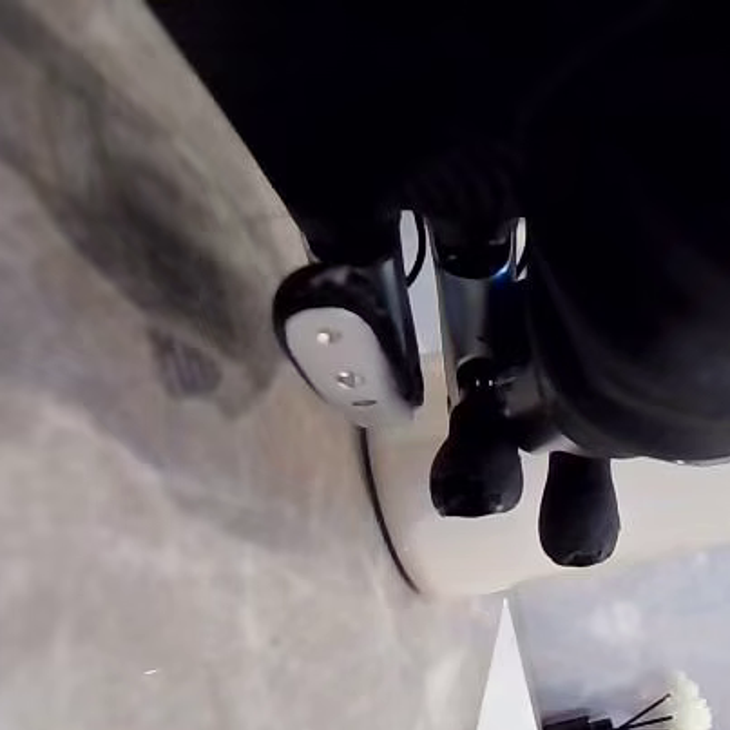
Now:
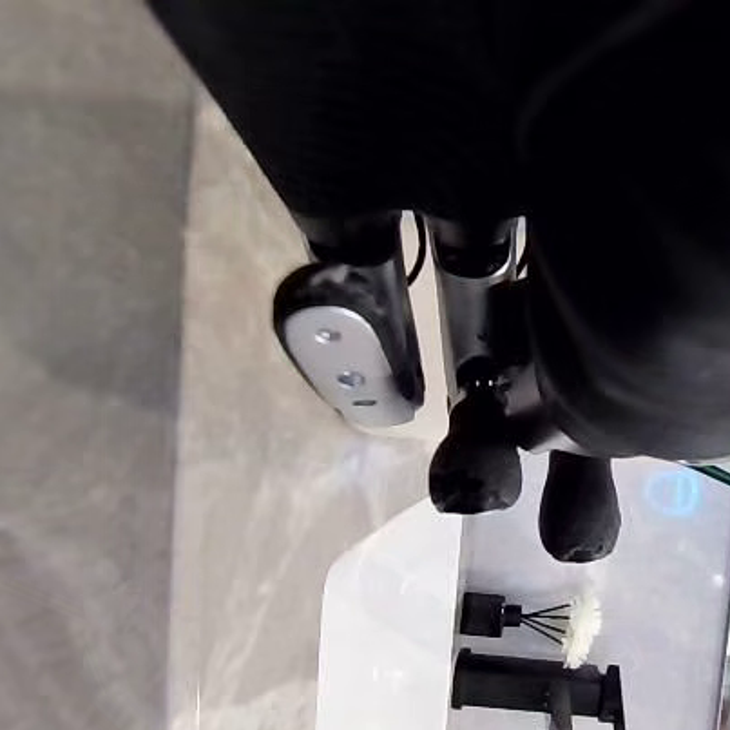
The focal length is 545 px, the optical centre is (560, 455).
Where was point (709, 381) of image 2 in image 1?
on the gripper
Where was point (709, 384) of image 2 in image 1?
on the gripper
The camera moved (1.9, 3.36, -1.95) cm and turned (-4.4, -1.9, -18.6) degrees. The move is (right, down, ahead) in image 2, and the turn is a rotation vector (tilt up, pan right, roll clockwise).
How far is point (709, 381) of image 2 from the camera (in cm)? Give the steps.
Match in image 1: it moves with the camera, so can't triangulate
Estimated depth ~ 6.0 cm
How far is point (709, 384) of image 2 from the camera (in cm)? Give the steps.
Match in image 1: it moves with the camera, so can't triangulate
Estimated depth ~ 6.0 cm
